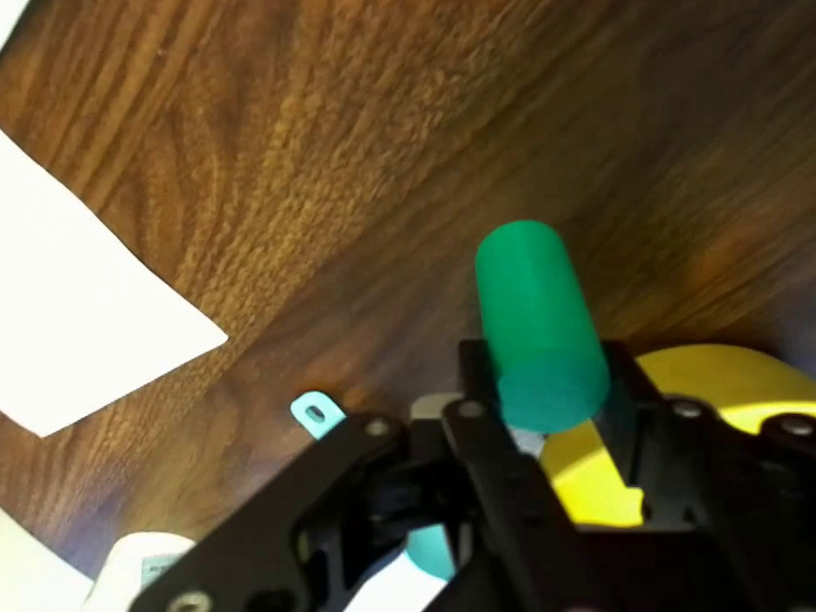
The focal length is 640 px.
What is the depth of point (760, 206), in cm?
23.8
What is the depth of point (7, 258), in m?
0.250
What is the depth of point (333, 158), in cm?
22.5
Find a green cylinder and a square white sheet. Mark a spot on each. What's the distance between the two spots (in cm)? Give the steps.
Green cylinder: at (540, 331), depth ~ 15.3 cm
Square white sheet: at (11, 292), depth ~ 26.1 cm
Gap across the image ~ 19.7 cm
Depth gap = 26.1 - 15.3 = 10.8 cm
Total distance = sqrt(gap across the image**2 + depth gap**2) = sqrt(19.7**2 + 10.8**2) = 22.5 cm
